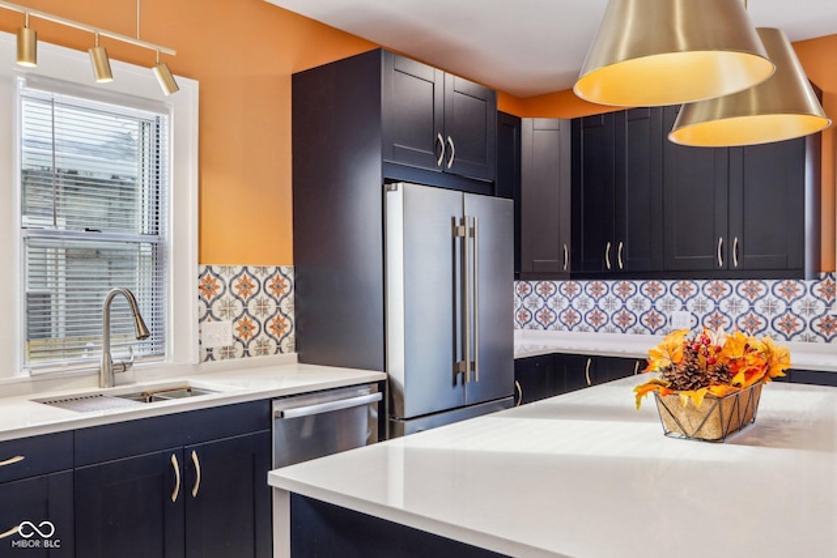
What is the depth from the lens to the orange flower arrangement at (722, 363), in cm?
172.2
